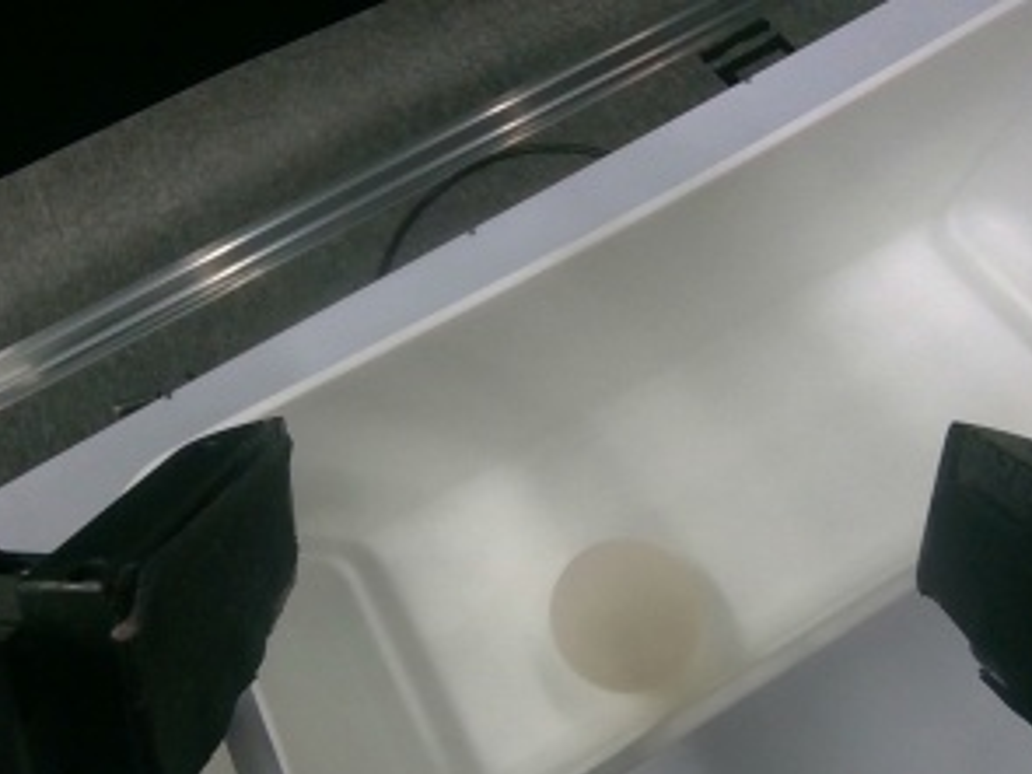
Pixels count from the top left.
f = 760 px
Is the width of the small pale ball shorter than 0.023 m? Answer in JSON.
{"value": false}
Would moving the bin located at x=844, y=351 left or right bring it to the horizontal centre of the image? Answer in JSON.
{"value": "left"}
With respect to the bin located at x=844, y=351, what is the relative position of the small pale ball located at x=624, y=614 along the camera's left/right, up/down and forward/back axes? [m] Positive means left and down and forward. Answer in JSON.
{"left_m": 0.075, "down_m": 0.080, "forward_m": -0.020}
